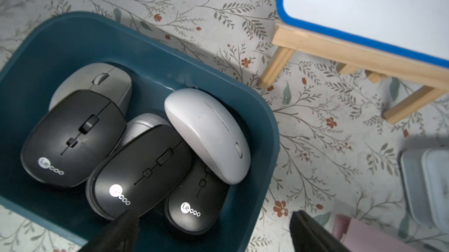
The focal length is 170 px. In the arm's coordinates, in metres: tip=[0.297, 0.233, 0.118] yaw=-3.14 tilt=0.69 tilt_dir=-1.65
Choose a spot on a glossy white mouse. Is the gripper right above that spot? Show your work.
Glossy white mouse: pixel (146, 121)
Spot straight below the gripper: (212, 194)
Gap right in the image ≈ -0.072 m
Gap up in the image ≈ 0.071 m
Image right, in the arm's axes = (cos(yaw), sin(yaw)) = (cos(-3.14), sin(-3.14)) = (-1.000, -0.002)
Image up, in the arm's axes = (-sin(yaw), cos(yaw)) = (0.002, -1.000)
Move = gap right * image right + gap up * image up = -0.072 * (-1.000, -0.002) + 0.071 * (0.002, -1.000) = (0.072, -0.071) m
Target = tip + move = (0.297, 0.233) + (0.072, -0.071) = (0.369, 0.162) m
Length of the move = sqrt(0.072^2 + (-0.071)^2) = 0.101 m
Lined up (within 0.02 m)? 0.101 >= 0.02, so no
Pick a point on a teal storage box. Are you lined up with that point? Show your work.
Teal storage box: pixel (77, 39)
Spot straight below the gripper: (212, 194)
Gap right in the image ≈ -0.139 m
Gap up in the image ≈ 0.141 m
Image right, in the arm's axes = (cos(yaw), sin(yaw)) = (cos(-3.14), sin(-3.14)) = (-1.000, -0.002)
Image up, in the arm's axes = (-sin(yaw), cos(yaw)) = (0.002, -1.000)
Move = gap right * image right + gap up * image up = -0.139 * (-1.000, -0.002) + 0.141 * (0.002, -1.000) = (0.139, -0.141) m
Target = tip + move = (0.297, 0.233) + (0.139, -0.141) = (0.436, 0.092) m
Length of the move = sqrt(0.139^2 + (-0.141)^2) = 0.198 m
Lined up (within 0.02 m)? 0.198 >= 0.02, so no
